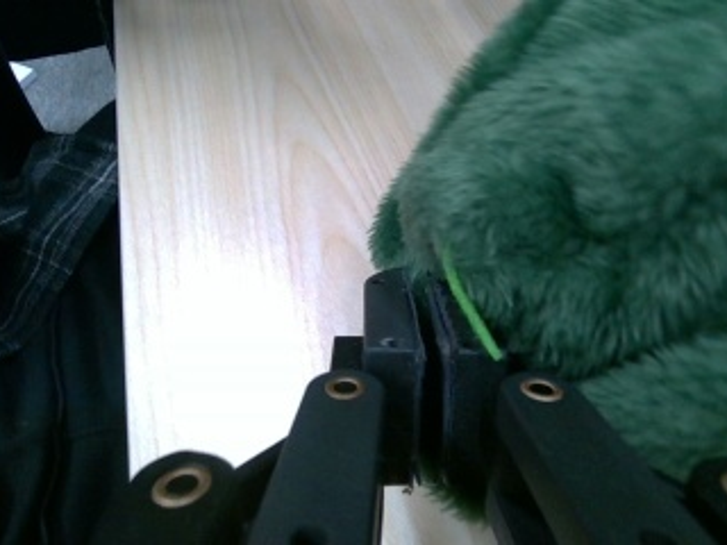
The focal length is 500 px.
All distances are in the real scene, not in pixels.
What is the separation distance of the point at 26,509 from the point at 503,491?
0.659 ft

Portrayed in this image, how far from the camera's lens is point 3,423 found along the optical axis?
0.20m

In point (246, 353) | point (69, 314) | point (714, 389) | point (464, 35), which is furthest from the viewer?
point (69, 314)

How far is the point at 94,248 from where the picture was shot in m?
0.24

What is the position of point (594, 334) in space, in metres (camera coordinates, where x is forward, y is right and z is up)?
(0.079, 0.037, -0.010)

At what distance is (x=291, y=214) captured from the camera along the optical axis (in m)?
0.16

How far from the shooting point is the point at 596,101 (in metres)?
0.08

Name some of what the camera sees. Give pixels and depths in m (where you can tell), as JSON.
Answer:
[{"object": "thin lime-green strip", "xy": [469, 307], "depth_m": 0.083}, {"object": "fur", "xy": [655, 171]}]

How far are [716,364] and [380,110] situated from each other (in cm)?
13.5

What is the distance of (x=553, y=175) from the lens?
0.259 ft

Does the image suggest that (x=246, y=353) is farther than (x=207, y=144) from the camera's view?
No

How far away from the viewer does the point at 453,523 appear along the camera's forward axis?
3.85 inches

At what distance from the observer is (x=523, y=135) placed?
82 millimetres

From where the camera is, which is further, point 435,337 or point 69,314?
point 69,314

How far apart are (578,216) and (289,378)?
0.09 metres

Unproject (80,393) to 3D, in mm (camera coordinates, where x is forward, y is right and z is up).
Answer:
(216, -124, -53)

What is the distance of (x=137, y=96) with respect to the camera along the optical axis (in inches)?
8.22

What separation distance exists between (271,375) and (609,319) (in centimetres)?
8.9
